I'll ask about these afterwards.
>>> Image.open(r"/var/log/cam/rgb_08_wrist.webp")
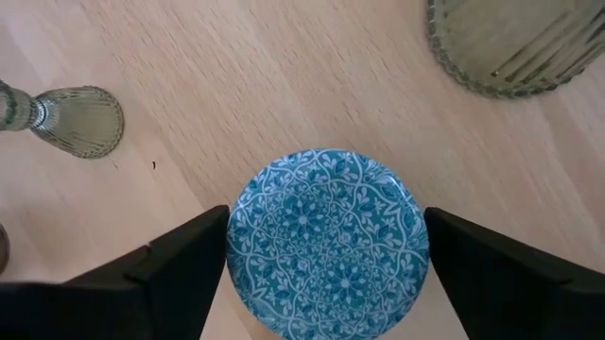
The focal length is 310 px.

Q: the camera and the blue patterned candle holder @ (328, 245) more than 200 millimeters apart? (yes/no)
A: no
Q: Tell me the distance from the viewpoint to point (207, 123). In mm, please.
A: roughly 135 millimeters
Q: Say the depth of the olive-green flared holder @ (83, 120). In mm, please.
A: roughly 266 millimeters
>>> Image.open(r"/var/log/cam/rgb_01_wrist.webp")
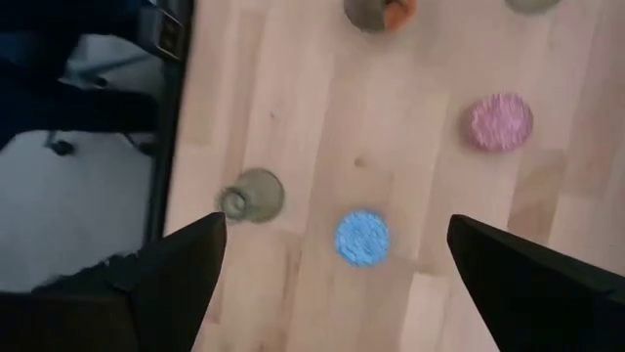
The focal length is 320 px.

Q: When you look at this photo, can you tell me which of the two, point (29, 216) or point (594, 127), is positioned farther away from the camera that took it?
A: point (29, 216)
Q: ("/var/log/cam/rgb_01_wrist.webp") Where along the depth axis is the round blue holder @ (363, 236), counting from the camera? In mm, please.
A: roughly 353 millimeters
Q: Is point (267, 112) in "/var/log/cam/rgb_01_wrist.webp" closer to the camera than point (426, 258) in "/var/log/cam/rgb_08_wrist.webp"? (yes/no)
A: no
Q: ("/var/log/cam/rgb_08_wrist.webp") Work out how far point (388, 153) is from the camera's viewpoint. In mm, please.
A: roughly 129 millimeters
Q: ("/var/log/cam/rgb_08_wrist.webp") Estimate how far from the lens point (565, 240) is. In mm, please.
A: roughly 124 millimeters
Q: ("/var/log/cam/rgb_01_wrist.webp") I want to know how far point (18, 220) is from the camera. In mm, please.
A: roughly 1327 millimeters
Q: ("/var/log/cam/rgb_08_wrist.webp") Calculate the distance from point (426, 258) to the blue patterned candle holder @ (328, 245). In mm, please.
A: roughly 27 millimeters
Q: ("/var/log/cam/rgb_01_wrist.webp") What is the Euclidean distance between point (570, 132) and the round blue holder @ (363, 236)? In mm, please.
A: roughly 263 millimeters
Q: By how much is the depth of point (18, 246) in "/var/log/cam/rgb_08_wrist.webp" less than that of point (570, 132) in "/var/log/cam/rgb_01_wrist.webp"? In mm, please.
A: 52 millimeters
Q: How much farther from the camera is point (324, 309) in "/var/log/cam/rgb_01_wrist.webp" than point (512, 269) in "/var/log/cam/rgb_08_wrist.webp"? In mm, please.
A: 335 millimeters
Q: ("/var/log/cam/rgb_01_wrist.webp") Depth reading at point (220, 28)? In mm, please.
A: roughly 405 millimeters
